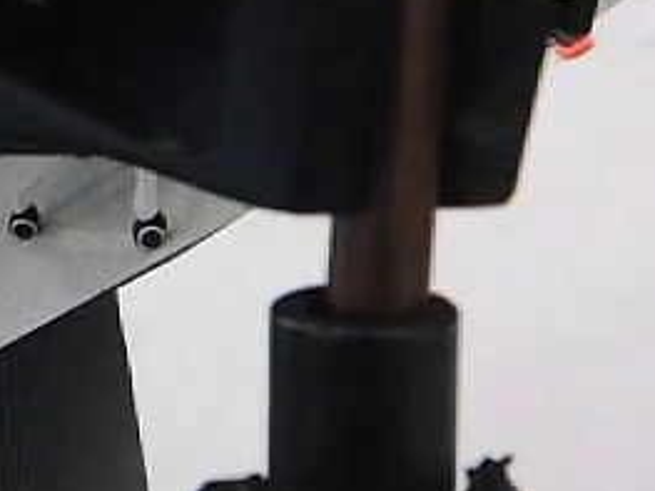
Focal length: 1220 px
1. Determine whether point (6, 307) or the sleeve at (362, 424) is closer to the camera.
sleeve at (362, 424)
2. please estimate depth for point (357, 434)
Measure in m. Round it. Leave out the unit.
0.11
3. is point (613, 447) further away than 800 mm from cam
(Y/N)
N.
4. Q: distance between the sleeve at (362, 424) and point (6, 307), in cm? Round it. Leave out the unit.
231
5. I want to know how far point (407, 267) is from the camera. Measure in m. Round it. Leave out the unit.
0.11
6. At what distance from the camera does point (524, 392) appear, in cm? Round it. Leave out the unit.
53
